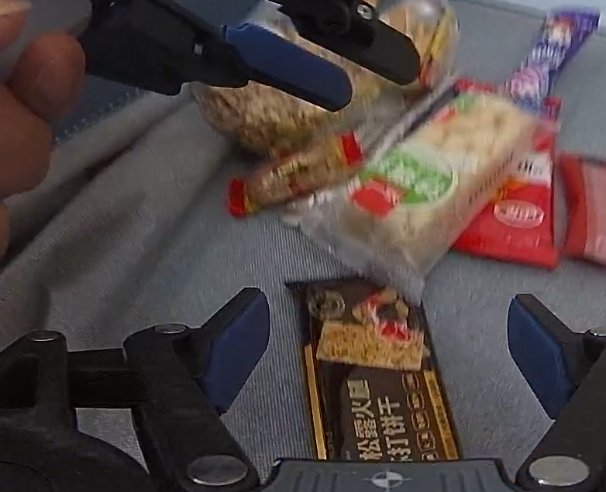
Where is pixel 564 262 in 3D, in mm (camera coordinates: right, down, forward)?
(114, 9, 237)

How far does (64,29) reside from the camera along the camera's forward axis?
11.8cm

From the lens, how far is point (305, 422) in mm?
199

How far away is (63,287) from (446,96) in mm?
229

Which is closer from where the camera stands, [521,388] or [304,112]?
[521,388]

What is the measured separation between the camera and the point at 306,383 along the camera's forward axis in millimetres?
210

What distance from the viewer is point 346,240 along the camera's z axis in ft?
0.778

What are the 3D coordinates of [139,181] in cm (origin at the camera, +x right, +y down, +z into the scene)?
(-7.5, -2.8, 25.8)

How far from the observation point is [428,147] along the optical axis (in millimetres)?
243

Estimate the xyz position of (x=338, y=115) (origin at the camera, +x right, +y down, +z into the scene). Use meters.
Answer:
(0.017, -0.066, 0.290)

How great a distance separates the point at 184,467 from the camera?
6.4cm

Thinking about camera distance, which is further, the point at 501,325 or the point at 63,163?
the point at 63,163

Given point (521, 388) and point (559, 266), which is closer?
point (521, 388)

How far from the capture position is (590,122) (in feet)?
1.007

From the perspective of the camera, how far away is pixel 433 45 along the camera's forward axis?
30.0cm

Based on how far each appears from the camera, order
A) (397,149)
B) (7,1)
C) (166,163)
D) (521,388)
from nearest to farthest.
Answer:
(7,1), (521,388), (397,149), (166,163)

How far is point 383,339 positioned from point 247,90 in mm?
140

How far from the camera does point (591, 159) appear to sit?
27.7 centimetres

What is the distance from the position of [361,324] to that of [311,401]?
0.039m

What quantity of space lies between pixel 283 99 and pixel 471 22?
21.4cm

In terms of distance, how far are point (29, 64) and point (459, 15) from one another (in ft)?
1.272

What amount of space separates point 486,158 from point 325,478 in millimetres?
206

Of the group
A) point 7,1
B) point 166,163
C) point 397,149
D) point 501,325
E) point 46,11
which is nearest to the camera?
point 7,1
